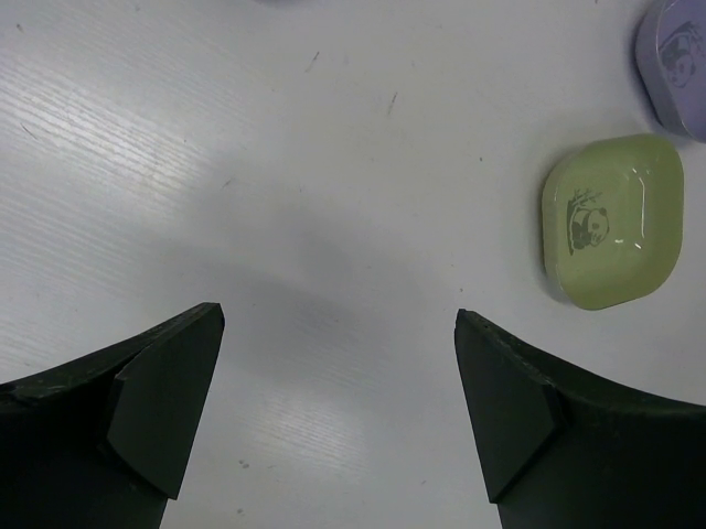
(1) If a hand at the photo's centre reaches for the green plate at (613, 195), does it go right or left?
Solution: Right.
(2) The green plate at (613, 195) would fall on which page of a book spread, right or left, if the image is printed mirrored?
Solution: Left.
